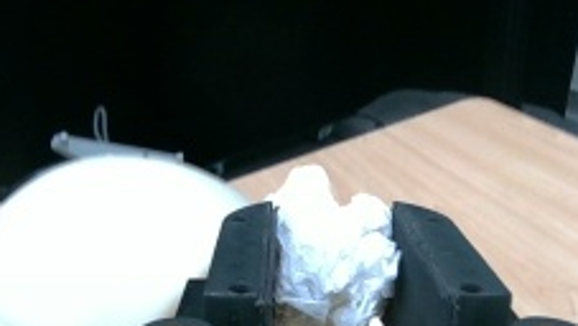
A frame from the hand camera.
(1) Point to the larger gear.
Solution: I don't see the larger gear anywhere in the frame.
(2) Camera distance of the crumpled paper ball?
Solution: Around 9.1 cm.
